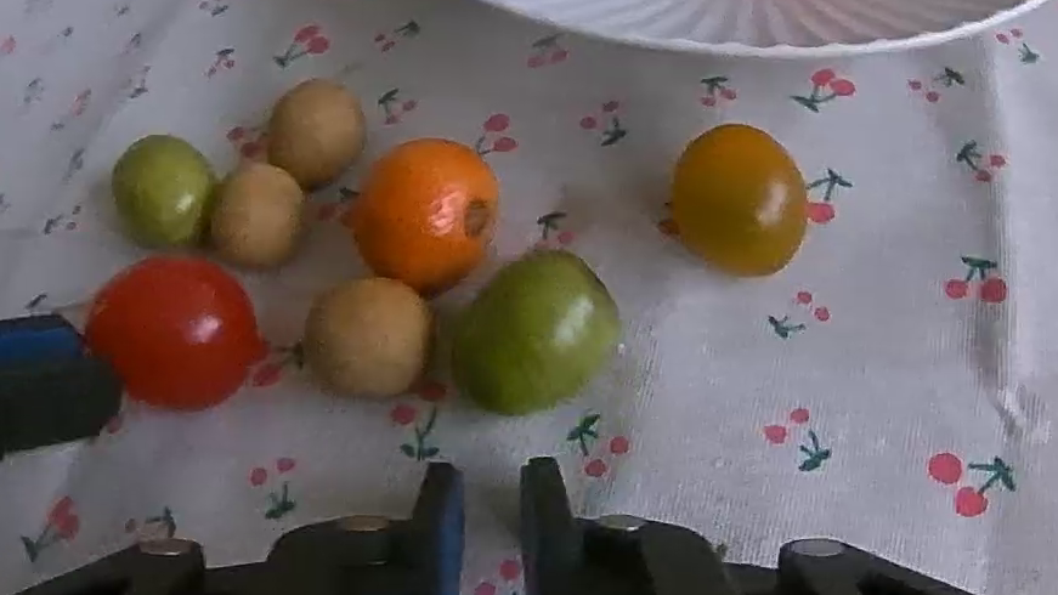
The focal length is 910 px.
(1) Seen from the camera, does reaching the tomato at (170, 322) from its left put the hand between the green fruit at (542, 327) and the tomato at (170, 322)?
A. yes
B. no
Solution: B.
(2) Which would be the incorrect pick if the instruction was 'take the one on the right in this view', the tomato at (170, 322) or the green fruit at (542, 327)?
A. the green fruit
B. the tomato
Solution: B.
